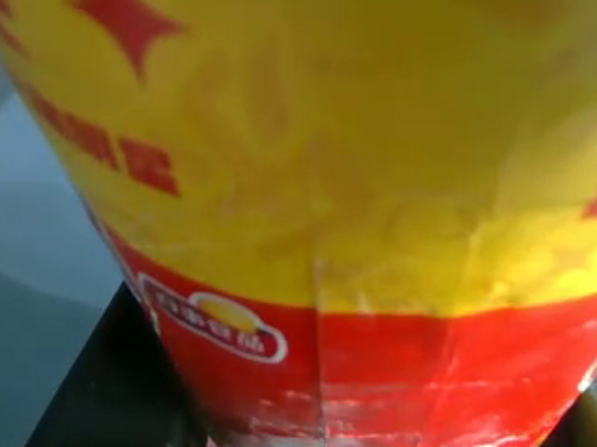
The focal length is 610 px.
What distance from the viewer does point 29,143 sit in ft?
0.895

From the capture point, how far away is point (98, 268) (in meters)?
0.252

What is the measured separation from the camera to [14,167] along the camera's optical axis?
0.265 metres

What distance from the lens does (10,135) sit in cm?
27.3

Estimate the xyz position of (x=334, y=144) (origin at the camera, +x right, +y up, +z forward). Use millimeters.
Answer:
(2, 5, 38)

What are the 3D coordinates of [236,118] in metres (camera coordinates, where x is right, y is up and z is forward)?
(-0.004, 0.006, 0.038)

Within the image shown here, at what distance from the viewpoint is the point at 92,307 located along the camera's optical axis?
24.4cm

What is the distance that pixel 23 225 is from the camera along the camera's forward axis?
0.254 m

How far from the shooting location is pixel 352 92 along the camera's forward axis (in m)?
0.035

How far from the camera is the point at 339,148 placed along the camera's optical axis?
0.125 feet

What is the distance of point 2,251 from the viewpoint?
0.809ft
